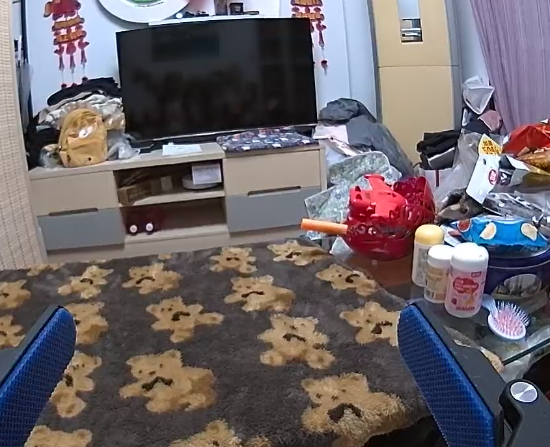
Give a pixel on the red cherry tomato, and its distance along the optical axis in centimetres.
Not in frame
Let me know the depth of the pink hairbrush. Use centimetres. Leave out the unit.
51.1
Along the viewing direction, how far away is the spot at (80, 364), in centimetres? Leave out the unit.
47.9
